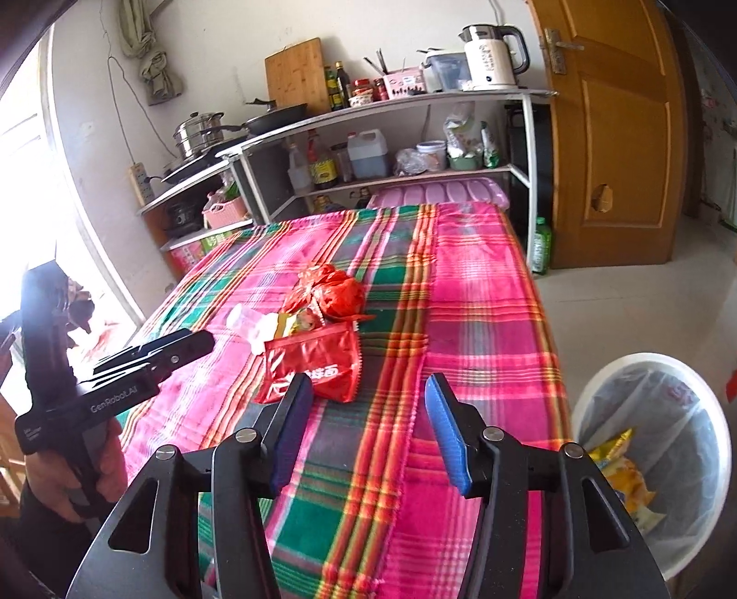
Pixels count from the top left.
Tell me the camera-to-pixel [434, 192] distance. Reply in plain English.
That's 41.1 inches.
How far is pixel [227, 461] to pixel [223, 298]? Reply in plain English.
Around 14.8 inches.
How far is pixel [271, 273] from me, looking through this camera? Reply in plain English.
It's about 15.8 inches away.
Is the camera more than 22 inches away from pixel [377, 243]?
Nope.
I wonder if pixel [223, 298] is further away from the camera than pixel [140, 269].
Nope.
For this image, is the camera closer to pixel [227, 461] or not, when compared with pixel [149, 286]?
Yep.
